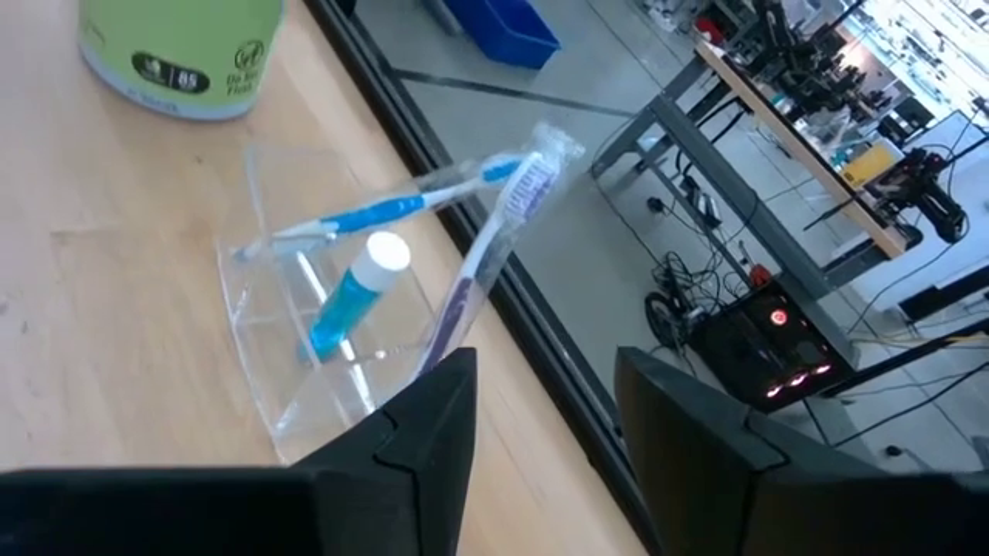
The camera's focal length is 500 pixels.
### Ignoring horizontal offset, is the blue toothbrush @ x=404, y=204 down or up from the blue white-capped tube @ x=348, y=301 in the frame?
up

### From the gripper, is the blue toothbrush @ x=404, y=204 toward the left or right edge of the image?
left

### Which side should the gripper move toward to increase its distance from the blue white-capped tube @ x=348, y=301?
right

